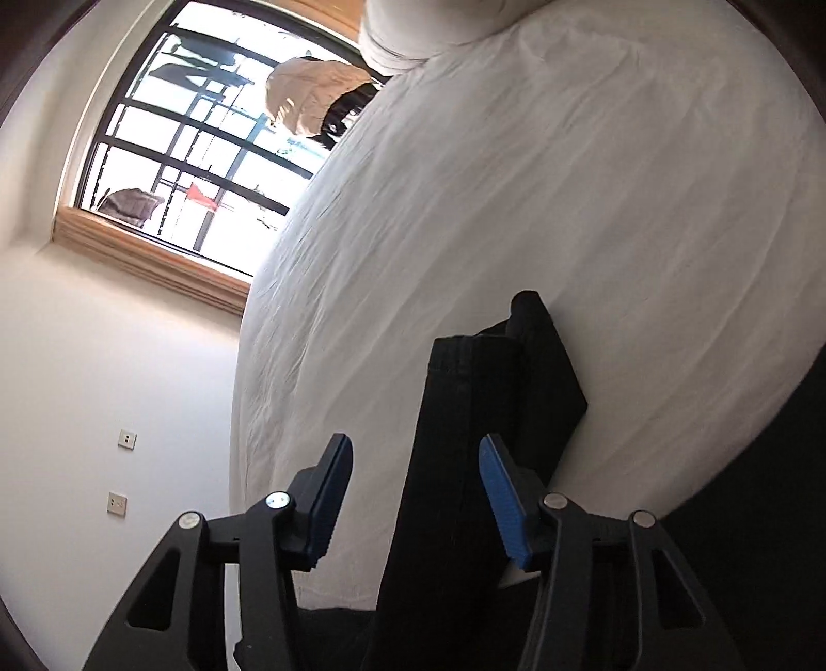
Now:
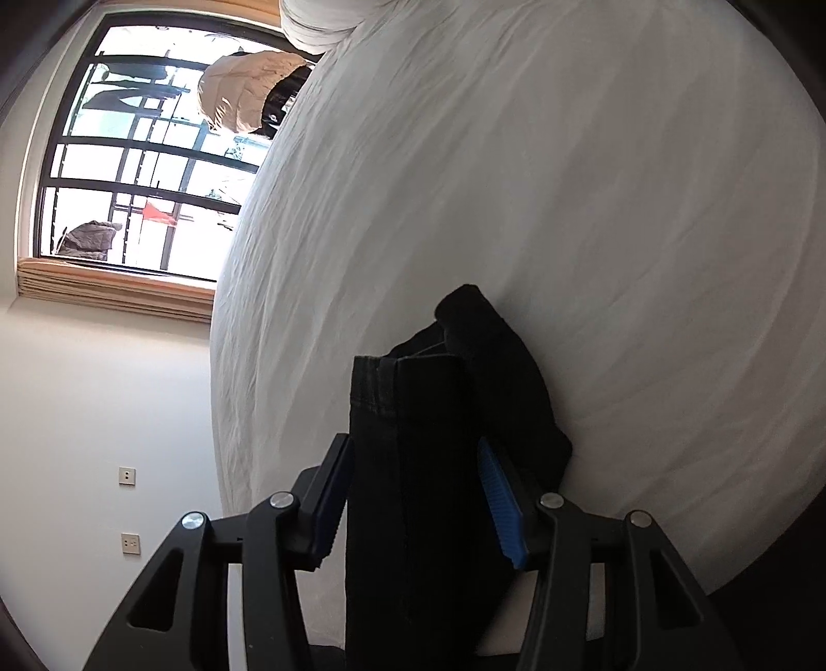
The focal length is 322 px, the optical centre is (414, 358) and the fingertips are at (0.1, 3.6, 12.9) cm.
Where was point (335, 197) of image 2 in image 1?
[413, 218]
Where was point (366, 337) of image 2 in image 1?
[437, 331]
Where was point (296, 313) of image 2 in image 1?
[362, 307]
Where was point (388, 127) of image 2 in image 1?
[470, 171]
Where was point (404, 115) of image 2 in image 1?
[484, 164]
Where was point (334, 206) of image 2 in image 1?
[411, 225]
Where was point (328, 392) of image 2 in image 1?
[392, 371]
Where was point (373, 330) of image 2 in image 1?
[445, 326]
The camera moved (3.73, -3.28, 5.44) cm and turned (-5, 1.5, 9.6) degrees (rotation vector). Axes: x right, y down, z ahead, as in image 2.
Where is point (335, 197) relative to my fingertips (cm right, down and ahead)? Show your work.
In image 1: (413, 218)
Lens distortion: too large to triangulate
Estimated depth: about 28.8 cm
Right of the camera: about -7.9 cm
Down from the camera: about -16.2 cm
Offset = (right, down, depth) - fingertips = (-7.9, -16.2, 28.8) - (0.1, 3.6, 12.9) = (-8.0, -19.8, 15.9) cm
Between the fingers? no
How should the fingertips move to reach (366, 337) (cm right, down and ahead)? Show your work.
In image 1: (437, 331)
Lens distortion: small
Corrected for the turn = (437, 331) rotated by (5, -1.5, -9.6) degrees = (422, 300)
Parallax in x = 422 - 366 = 56 px
Pixels from centre = 422 - 414 = 8 px
Depth = (focal length * move right - pixels from centre * move ahead) / parallax = (322 * 3.73 - 8 * 5.44) / 56 = (1201.06 - 43.52) / 56 = 1157.54 / 56 = 20.7 cm
Right of the camera = (x - centre x) * depth / focal length = (366 - 414) * 20.7 / 322 = -3.1 cm
Down from the camera = (y - centre y) * depth / focal length = (337 - 358) * 20.7 / 322 = -1.3 cm
Offset = (right, down, depth) - fingertips = (-3.1, -1.3, 20.7) - (0.1, 3.6, 12.9) = (-3.2, -4.9, 7.8) cm
Between the fingers? no
